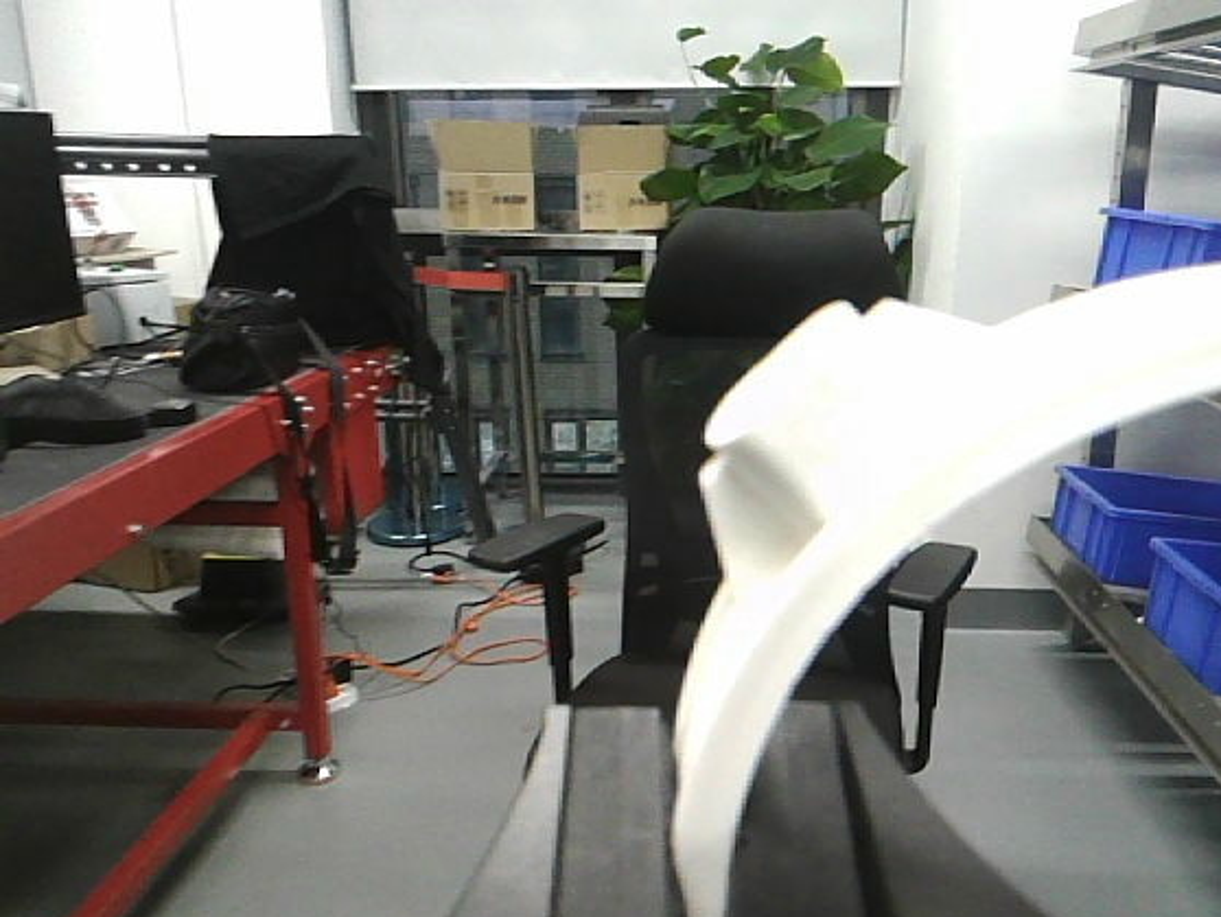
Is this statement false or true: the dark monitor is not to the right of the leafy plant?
True
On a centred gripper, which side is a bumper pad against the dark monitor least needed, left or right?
Right
